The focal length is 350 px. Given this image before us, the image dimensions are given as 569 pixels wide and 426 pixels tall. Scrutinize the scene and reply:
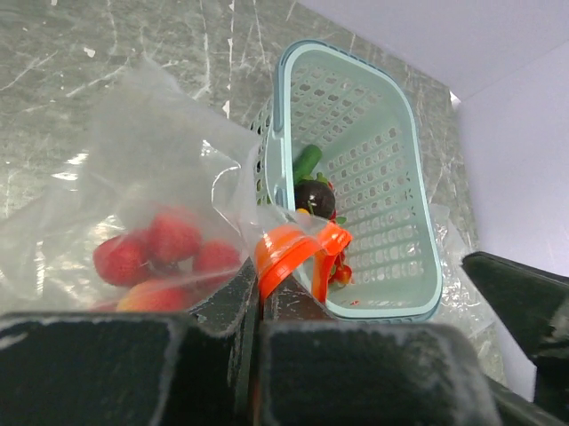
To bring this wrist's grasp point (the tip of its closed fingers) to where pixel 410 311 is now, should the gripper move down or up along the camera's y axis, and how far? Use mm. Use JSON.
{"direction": "down", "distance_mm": 71}

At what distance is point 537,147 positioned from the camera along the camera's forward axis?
2.412ft

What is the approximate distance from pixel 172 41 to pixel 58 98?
0.177m

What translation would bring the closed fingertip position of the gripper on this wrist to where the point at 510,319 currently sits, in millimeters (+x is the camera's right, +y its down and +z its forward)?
(128, 40, 46)

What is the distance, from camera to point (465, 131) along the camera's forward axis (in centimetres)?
88.9

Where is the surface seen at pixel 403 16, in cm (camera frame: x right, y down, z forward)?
(23.9, -39.9, 68.9)

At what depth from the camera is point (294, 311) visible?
91 millimetres

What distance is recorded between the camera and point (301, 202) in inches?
17.68

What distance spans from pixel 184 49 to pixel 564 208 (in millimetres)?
750

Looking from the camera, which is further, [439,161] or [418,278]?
[439,161]

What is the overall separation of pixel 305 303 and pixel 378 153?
400 millimetres

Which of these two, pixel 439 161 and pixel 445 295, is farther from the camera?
pixel 439 161

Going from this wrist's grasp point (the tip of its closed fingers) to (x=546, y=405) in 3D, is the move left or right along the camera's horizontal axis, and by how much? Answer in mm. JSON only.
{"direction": "right", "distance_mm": 135}

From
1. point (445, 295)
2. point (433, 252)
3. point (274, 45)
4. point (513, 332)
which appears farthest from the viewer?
point (445, 295)

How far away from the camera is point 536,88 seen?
29.85 inches

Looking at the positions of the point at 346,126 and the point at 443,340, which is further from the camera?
the point at 346,126

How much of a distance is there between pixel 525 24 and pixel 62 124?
841 millimetres

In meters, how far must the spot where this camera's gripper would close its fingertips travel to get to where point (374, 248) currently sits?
0.322

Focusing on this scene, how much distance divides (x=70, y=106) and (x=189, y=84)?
15.3cm

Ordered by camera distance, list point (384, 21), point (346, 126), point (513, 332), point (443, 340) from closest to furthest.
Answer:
1. point (443, 340)
2. point (513, 332)
3. point (346, 126)
4. point (384, 21)

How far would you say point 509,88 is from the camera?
808 mm

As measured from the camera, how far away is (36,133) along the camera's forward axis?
1.172 feet

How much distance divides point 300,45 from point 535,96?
68.0 cm

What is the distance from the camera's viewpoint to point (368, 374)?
3.1 centimetres

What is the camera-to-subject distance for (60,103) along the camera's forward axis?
1.242ft

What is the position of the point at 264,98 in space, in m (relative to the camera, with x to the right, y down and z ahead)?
(-0.030, -0.183, 0.541)

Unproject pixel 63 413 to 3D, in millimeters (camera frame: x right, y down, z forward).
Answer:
(-18, 17, 29)
